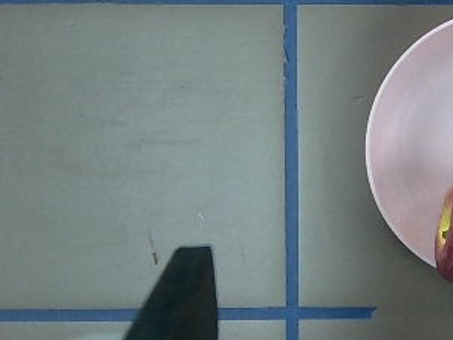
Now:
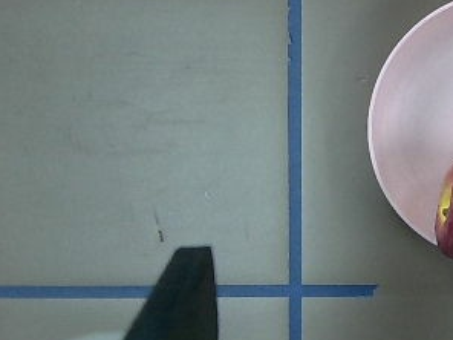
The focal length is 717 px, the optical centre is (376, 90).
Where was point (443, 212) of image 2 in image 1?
[442, 234]
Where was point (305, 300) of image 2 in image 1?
[302, 323]
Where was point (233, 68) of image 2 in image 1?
[228, 87]
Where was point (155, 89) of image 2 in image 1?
[148, 109]
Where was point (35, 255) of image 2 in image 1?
[27, 277]
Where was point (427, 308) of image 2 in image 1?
[427, 330]
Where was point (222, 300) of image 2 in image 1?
[218, 323]
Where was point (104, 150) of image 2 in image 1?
[97, 172]
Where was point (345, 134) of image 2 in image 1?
[342, 154]
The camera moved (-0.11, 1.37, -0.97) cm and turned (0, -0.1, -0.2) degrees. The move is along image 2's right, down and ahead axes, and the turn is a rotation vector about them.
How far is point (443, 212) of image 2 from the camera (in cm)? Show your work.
In image 1: (442, 234)
Lens distortion: small
Without the rotation = (442, 234) rotated by (0, 0.1, 0.2) degrees = (443, 234)
Shift in y = 234 − 212 = 22 px
Pixels from centre = 234 − 90 = 144 px
Depth = (focal length × move down − pixels from centre × move ahead) ÷ shift = (717 × 1.37 − 144 × (-0.97)) ÷ 22 = (982.29 − (-139.68)) ÷ 22 = 1121.97 ÷ 22 = 51.0 cm
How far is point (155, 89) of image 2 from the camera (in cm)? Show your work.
In image 1: (148, 109)
Lens distortion: small
Without the rotation = (148, 109) rotated by (0, 0.1, 0.2) degrees = (149, 108)
Shift in y = 108 − 89 = 19 px
Pixels from centre = 108 − 90 = 18 px
Depth = (focal length × move down − pixels from centre × move ahead) ÷ shift = (717 × 1.37 − 18 × (-0.97)) ÷ 19 = (982.29 − (-17.46)) ÷ 19 = 999.75 ÷ 19 = 52.6 cm
